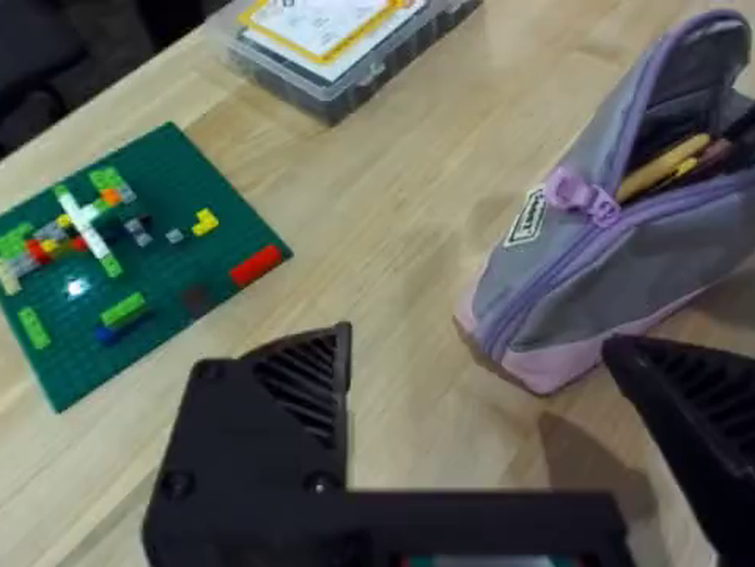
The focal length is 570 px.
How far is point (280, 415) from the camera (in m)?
0.157
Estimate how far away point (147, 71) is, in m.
0.467
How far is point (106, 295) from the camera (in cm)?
35.0
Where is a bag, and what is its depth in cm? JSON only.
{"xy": [600, 262], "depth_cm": 25.0}
